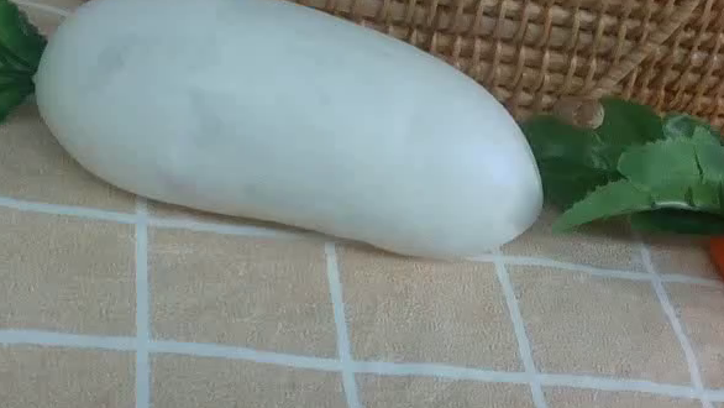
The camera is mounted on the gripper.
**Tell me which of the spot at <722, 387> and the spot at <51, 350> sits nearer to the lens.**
The spot at <51, 350>

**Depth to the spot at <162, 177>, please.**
About 28.2 cm

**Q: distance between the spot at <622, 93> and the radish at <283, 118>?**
About 11.3 cm

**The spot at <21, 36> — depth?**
About 30.7 cm

